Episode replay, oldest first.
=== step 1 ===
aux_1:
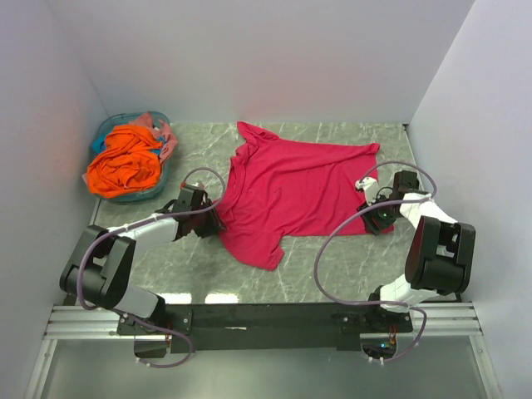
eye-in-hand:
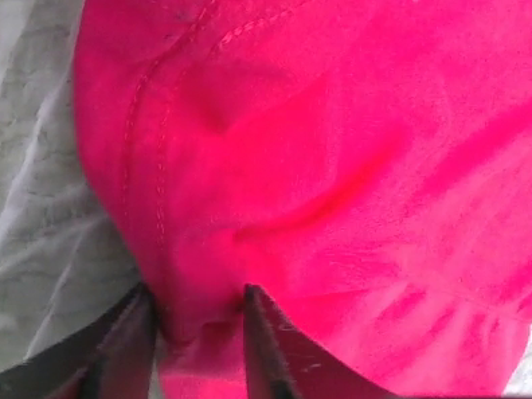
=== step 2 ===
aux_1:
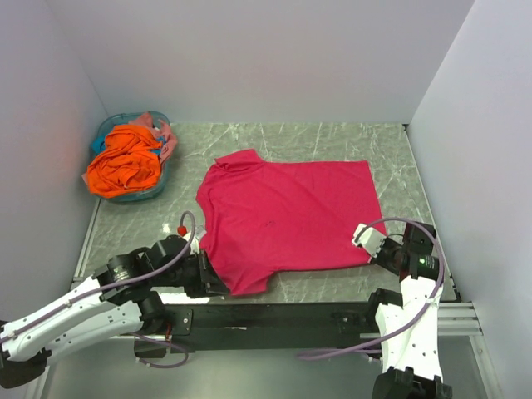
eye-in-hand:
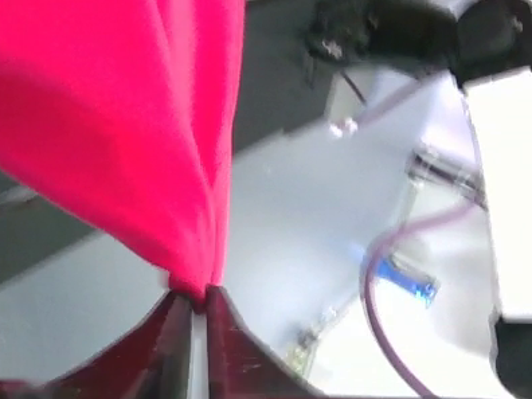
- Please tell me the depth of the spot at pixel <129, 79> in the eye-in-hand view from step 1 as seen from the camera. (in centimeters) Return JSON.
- {"estimate_cm": 11.9}
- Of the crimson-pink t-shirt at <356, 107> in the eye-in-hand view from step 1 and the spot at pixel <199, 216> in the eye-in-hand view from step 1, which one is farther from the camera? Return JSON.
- {"estimate": "crimson-pink t-shirt at <356, 107> in the eye-in-hand view from step 1"}
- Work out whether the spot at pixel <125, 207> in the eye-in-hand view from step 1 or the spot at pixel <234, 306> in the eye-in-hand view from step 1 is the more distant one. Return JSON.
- {"estimate": "spot at pixel <234, 306> in the eye-in-hand view from step 1"}
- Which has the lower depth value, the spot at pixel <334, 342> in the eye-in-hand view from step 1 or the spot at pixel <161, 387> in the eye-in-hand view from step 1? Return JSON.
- {"estimate": "spot at pixel <161, 387> in the eye-in-hand view from step 1"}
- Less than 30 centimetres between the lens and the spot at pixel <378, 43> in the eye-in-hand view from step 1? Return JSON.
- {"estimate": true}
